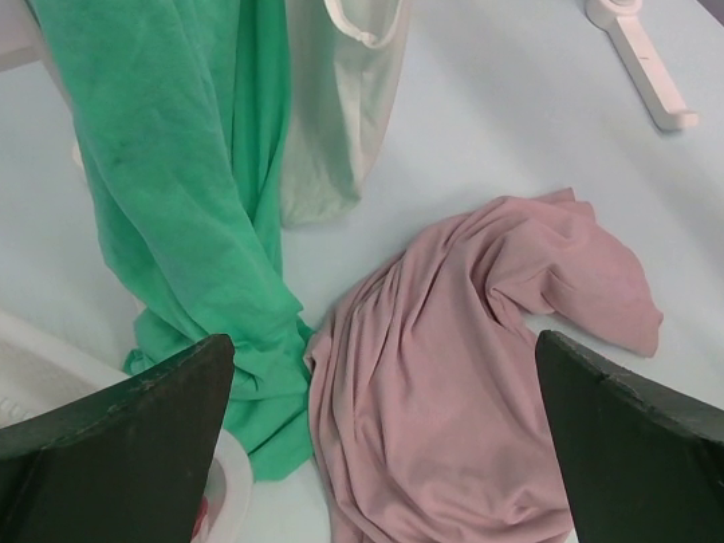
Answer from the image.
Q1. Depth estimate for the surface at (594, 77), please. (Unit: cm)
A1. 57.6

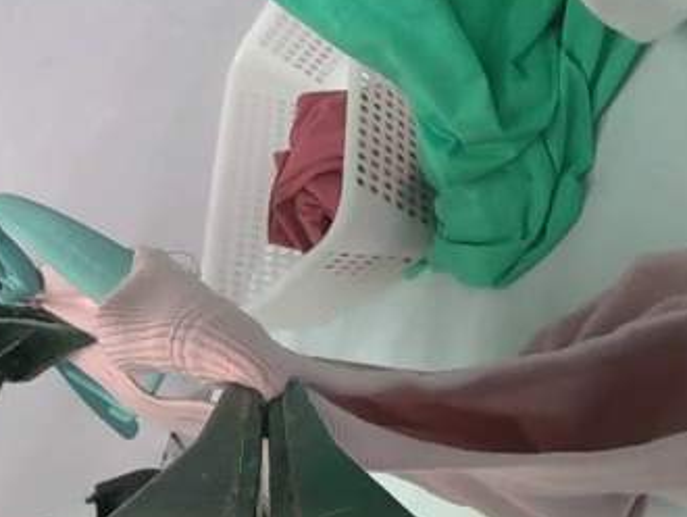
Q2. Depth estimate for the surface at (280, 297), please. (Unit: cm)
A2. 61.5

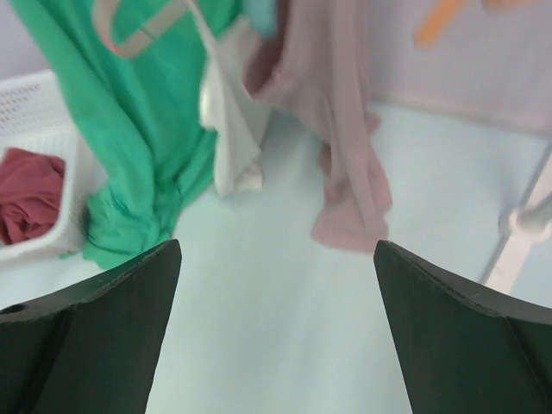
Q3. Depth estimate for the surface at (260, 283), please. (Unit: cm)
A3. 48.7

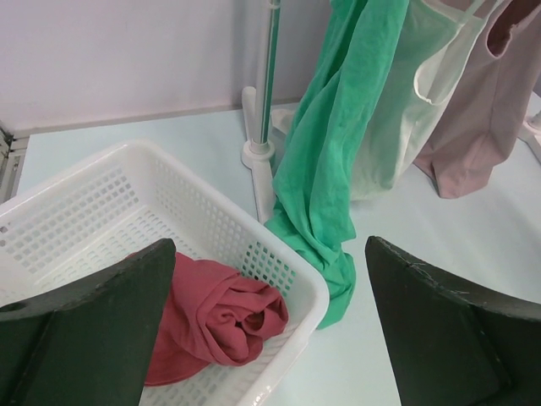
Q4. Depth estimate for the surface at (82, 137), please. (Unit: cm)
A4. 59.7

